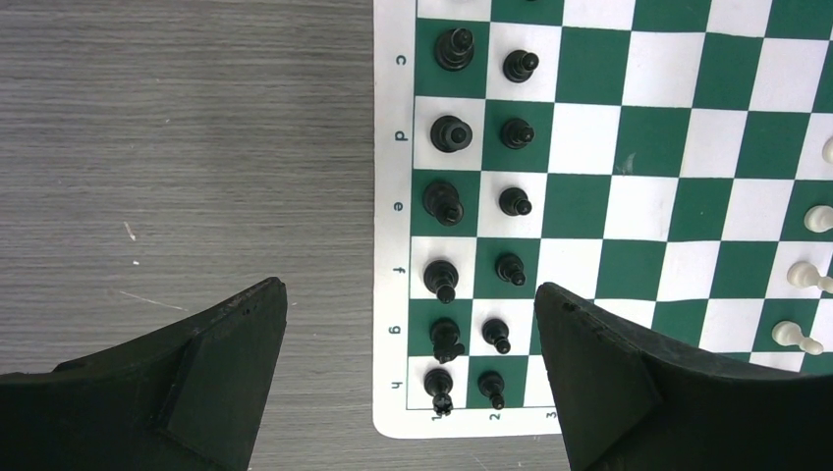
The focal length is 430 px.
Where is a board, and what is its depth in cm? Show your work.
Pixel: (672, 172)
Endpoints: (374, 219), (803, 219)
Size in the image = 803 - 374 = 429 px
Real size: about 25.2 cm
Depth = focal length * real size / size in the image = 430 * 25.2 / 429 = 25.3 cm
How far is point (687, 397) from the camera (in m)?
0.064
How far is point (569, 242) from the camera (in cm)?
24.3
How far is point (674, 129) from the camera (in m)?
0.230
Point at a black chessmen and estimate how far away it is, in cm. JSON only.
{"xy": [455, 41], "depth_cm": 18.4}
